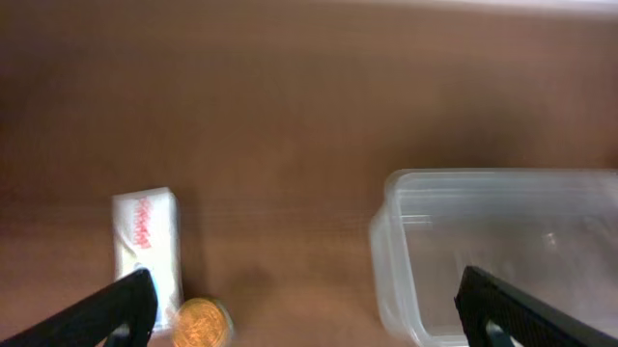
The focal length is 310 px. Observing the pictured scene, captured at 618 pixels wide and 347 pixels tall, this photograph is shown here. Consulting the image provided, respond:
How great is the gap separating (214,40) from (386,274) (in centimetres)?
38.4

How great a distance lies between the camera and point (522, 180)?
0.27 m

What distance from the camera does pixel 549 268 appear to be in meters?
0.34

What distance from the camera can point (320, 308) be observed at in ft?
0.98

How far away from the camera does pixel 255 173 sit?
1.165ft

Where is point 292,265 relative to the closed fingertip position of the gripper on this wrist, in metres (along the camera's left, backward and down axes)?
(0.017, -0.218, 0.057)

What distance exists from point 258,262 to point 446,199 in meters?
0.19

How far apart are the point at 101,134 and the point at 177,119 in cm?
8.4

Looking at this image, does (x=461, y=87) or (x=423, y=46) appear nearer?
(x=461, y=87)

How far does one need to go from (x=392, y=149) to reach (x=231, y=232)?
0.707ft

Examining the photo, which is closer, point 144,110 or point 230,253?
point 230,253

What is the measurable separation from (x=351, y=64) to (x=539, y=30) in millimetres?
361

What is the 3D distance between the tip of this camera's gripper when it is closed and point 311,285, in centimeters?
22.4

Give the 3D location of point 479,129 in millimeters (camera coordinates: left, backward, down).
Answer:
(-228, -421, -61)

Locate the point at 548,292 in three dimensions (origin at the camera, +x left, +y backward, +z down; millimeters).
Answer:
(-253, -328, 125)

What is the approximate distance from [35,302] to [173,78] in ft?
0.92

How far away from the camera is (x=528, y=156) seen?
409 millimetres

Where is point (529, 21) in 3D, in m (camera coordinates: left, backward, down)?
(-0.388, -0.548, -0.271)

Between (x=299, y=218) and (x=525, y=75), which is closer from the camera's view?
(x=299, y=218)

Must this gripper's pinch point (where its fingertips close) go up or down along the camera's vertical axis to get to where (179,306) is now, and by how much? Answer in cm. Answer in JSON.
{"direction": "down", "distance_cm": 7.8}

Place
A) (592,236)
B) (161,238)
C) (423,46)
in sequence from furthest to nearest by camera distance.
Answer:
(423,46)
(592,236)
(161,238)

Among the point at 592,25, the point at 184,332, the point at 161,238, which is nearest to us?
the point at 184,332

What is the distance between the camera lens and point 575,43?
1.748ft

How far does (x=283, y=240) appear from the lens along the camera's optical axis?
1.061 ft

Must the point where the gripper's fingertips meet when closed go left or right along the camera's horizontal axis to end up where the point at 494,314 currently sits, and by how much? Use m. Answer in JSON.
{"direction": "right", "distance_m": 0.047}

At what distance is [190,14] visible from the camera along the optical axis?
0.46 meters

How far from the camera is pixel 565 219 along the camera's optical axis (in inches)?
14.59
